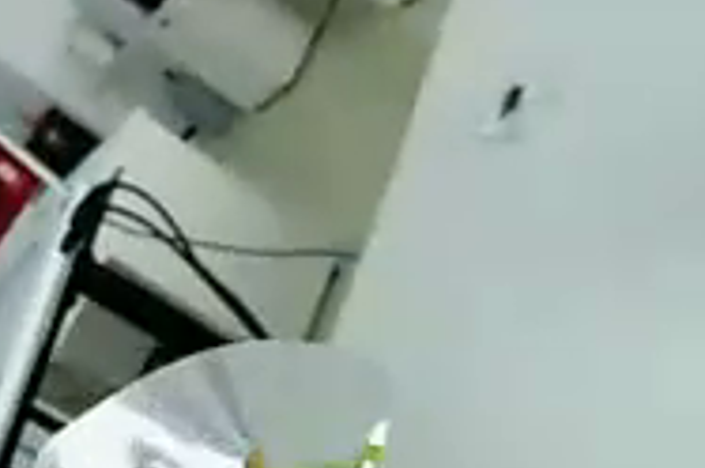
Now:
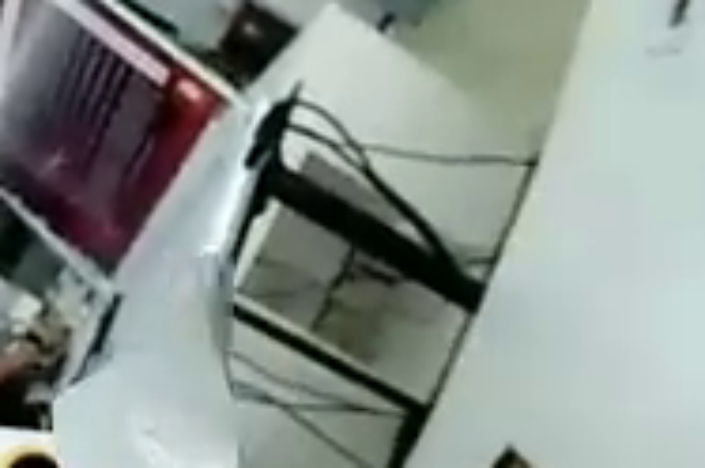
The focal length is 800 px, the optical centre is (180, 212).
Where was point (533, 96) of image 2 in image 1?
[345, 198]
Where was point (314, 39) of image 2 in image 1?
[119, 146]
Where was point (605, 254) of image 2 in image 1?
[435, 337]
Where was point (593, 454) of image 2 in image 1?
out of view
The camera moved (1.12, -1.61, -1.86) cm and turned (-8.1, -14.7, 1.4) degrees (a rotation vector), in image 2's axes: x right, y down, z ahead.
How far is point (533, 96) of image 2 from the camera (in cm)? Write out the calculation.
Same point in image 1: (345, 198)
Lens distortion: too large to triangulate
Depth ≈ 235.6 cm
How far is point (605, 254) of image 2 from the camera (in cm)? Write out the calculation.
Same point in image 1: (435, 337)
Lens distortion: too large to triangulate
Depth ≈ 39.8 cm
